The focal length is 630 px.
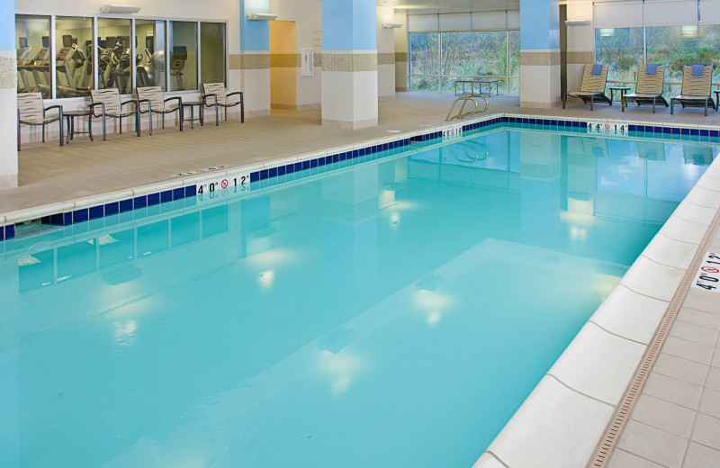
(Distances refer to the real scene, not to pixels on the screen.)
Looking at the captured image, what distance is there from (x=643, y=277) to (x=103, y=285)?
327cm

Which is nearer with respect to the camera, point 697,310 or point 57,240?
point 697,310

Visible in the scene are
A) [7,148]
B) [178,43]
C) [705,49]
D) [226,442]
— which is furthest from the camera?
[705,49]

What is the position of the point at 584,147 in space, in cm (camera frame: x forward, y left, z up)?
(932, -330, 128)

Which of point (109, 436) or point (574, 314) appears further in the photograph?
point (574, 314)

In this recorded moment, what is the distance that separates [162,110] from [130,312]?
6.79 meters

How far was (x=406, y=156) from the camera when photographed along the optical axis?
8.59 m

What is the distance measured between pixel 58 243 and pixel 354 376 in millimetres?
3054

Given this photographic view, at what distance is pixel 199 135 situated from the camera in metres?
9.31

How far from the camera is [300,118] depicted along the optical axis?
38.2 feet

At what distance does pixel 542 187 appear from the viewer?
6.84 m

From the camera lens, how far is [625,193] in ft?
21.2

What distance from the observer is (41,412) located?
2574 mm

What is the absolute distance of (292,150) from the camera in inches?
307

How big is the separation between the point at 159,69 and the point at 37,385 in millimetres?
8360

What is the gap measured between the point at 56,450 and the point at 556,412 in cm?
183

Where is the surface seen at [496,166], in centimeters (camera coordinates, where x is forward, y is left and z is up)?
(795, -171, 84)

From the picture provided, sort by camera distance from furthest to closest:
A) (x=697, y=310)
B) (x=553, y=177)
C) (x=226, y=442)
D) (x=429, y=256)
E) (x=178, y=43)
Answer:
(x=178, y=43)
(x=553, y=177)
(x=429, y=256)
(x=697, y=310)
(x=226, y=442)

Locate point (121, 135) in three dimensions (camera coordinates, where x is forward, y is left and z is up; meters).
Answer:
(9.32, 3.50, 1.45)

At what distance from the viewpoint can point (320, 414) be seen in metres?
2.56

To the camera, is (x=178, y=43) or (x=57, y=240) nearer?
(x=57, y=240)

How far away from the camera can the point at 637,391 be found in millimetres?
2348

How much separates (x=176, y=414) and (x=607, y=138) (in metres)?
9.26
